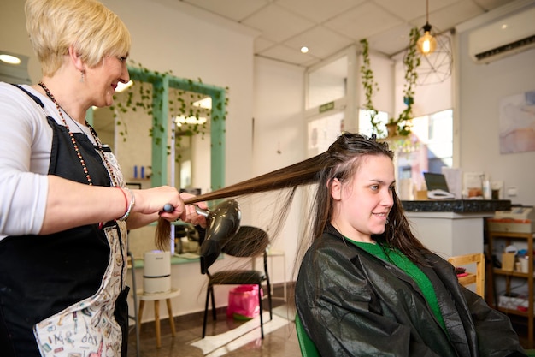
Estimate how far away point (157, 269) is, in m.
3.11
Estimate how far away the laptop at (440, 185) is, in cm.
314.0
